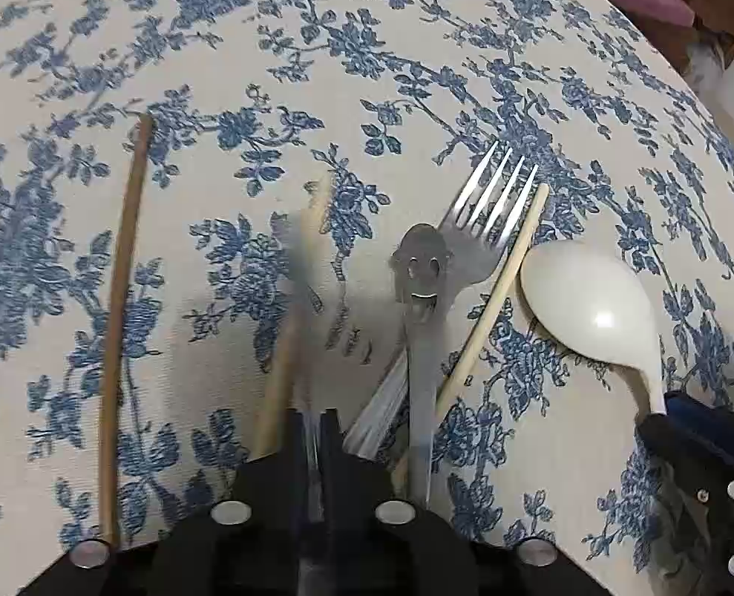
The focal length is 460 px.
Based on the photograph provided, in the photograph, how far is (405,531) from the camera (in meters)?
0.075

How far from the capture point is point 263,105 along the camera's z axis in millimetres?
188

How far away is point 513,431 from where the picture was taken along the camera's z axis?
0.146 m

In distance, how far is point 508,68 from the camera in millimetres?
231

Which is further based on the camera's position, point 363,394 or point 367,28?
point 367,28

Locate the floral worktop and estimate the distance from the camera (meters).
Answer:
(313,28), 0.219 meters

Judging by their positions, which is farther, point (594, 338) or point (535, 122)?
point (535, 122)

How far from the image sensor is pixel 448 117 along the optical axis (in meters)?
0.203

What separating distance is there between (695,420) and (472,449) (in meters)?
0.093

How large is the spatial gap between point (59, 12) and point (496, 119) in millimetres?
285

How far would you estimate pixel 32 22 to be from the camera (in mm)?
202

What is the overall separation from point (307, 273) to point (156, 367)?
0.060m

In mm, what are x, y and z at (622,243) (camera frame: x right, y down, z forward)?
(122, -26, 191)

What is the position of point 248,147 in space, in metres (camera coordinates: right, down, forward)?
(-0.047, -0.063, 0.177)

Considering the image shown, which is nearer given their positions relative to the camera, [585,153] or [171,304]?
[171,304]

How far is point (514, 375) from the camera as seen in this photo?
0.508 feet

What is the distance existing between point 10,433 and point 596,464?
0.684 feet

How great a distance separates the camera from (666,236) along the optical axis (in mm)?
202
